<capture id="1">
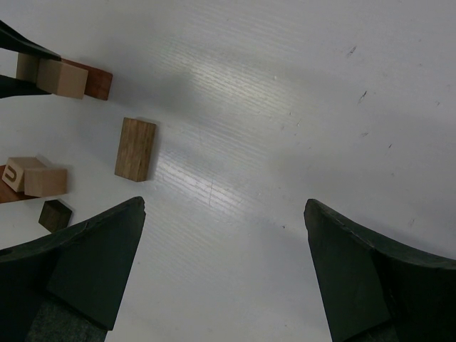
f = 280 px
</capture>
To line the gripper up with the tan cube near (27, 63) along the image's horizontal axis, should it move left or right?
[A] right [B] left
[B]
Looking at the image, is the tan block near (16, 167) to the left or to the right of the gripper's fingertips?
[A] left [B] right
[A]
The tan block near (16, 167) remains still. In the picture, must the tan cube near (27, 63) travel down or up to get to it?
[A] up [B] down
[B]
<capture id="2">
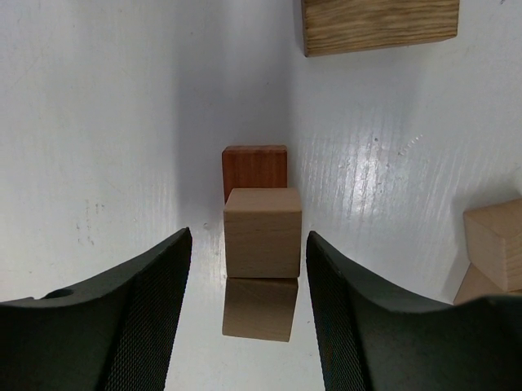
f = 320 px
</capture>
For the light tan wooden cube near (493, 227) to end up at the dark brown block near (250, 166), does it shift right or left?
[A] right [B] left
[B]
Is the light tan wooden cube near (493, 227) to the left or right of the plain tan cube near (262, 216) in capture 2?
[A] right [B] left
[A]
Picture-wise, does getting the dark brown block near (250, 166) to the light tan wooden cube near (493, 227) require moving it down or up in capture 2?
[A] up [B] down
[B]
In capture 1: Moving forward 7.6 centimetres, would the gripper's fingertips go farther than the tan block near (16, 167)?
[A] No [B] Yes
[A]
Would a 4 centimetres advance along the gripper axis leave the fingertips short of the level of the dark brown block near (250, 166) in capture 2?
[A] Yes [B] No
[B]
